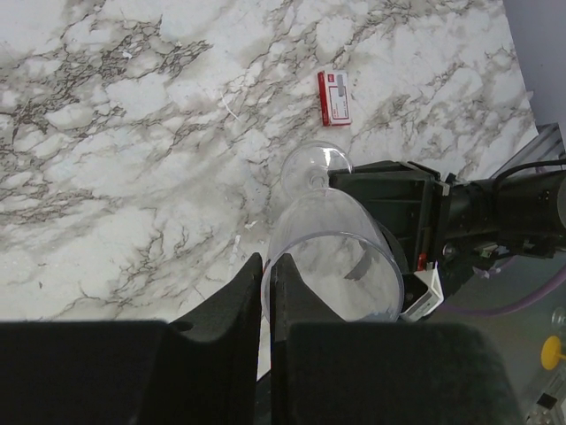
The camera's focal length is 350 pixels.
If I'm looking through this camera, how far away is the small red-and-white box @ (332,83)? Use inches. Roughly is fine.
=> 18 in, roughly.
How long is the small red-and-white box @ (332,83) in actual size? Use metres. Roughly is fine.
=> I'd guess 0.07 m.
